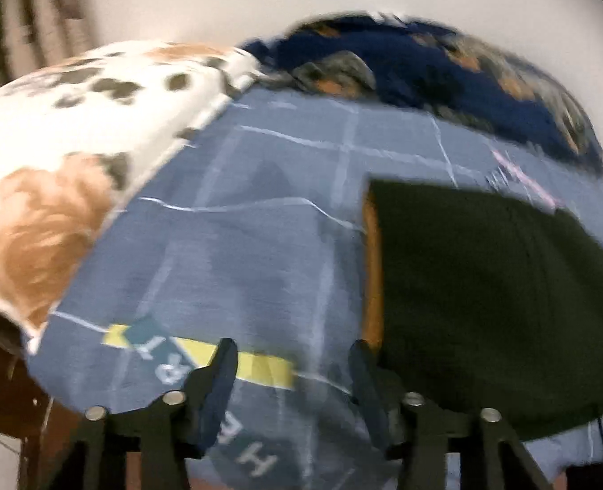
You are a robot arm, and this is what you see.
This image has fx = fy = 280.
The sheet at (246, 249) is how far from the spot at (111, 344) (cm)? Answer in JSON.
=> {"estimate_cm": 12.1}
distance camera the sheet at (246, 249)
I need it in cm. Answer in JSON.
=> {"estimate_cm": 19.6}
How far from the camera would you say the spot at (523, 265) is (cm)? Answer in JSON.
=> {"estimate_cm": 14.2}
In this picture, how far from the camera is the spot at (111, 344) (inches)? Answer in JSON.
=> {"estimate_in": 5.7}
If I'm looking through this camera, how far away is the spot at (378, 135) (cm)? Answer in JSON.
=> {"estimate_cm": 31.7}
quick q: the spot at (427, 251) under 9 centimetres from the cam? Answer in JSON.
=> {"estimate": false}
